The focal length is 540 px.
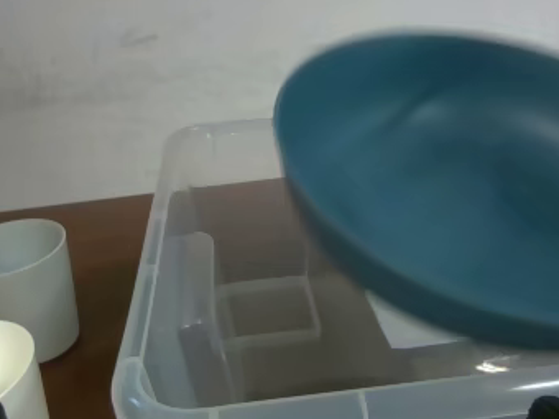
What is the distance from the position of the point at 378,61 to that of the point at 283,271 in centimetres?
18.8

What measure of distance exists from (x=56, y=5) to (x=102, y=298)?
0.997ft

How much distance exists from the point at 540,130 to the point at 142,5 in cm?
41.2

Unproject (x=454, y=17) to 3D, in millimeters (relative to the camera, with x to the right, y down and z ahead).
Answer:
(190, -209, 593)

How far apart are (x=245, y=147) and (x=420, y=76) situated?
12.6cm

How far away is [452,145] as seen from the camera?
30.1 cm

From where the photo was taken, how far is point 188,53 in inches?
22.65

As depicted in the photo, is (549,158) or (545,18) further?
(545,18)

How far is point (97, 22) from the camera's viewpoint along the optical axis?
55.2 cm

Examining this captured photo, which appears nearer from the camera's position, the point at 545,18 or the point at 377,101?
the point at 377,101

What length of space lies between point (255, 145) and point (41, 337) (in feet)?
0.65

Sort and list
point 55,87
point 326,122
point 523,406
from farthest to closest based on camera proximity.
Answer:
point 55,87 > point 326,122 > point 523,406

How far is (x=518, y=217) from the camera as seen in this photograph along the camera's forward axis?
281mm

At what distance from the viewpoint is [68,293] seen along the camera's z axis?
1.228 feet

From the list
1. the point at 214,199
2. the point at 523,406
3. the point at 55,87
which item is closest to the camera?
the point at 523,406

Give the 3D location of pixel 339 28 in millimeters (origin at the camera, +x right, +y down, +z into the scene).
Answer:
(64, -193, 582)

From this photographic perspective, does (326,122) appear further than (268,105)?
No

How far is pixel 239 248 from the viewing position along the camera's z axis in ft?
1.31

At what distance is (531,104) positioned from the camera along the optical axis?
30.2 cm

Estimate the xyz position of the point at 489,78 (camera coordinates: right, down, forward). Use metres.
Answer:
(0.117, -0.073, 0.303)

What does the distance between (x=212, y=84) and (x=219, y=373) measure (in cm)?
36.5

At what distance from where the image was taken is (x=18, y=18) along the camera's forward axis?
542 millimetres

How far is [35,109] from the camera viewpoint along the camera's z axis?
22.83 inches
